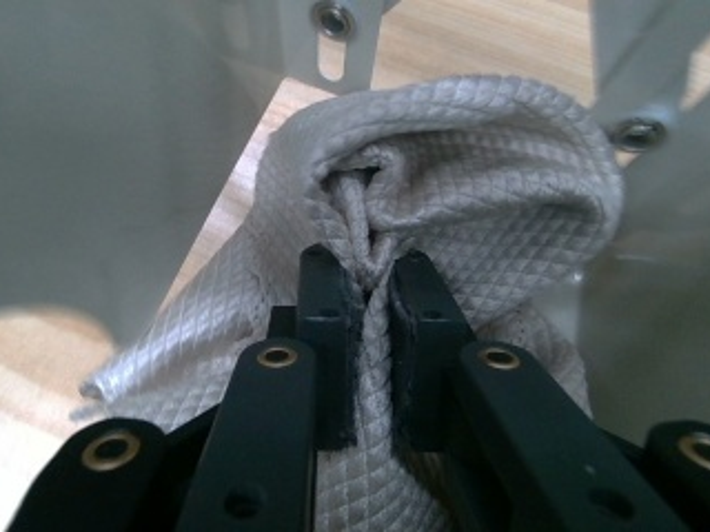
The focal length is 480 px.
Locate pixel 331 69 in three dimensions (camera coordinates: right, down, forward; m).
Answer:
(-0.007, -0.061, 0.148)

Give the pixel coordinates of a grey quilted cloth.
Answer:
(473, 142)

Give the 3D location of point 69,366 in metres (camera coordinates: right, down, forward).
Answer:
(-0.070, 0.025, 0.114)

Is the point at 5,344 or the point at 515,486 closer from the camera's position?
the point at 515,486

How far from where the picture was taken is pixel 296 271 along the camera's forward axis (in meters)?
0.101

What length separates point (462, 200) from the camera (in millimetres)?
99

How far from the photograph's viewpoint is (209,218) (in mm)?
114

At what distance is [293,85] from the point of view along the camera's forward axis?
0.145 meters

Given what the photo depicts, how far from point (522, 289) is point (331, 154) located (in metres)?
0.048

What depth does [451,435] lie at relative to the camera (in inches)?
3.11

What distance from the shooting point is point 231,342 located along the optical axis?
0.316ft

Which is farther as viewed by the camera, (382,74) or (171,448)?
(382,74)

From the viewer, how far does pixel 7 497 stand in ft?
0.339

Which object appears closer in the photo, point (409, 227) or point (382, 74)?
point (409, 227)

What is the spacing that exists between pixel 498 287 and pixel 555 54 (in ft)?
0.320

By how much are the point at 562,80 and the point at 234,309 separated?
0.409 feet

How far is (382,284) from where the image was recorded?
0.318ft

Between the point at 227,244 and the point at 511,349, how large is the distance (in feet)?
0.208
